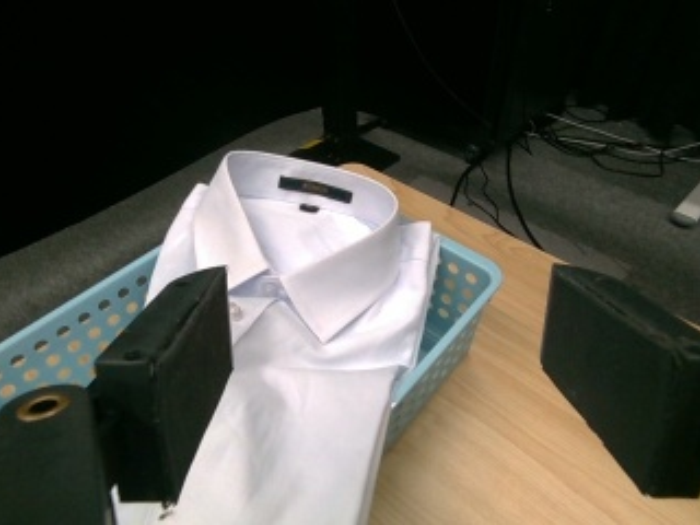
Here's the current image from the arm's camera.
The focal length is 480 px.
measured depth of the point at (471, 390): 35.3 cm
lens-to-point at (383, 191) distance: 34.6 cm
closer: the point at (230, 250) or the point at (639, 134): The point at (230, 250)
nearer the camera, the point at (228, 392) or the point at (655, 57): The point at (228, 392)
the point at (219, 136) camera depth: 161.0 cm
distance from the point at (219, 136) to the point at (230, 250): 141.4 cm
